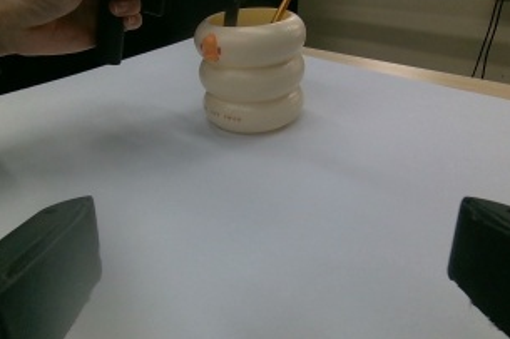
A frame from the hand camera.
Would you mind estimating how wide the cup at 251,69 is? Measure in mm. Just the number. 96
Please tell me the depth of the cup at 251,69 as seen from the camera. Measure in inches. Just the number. 12.4
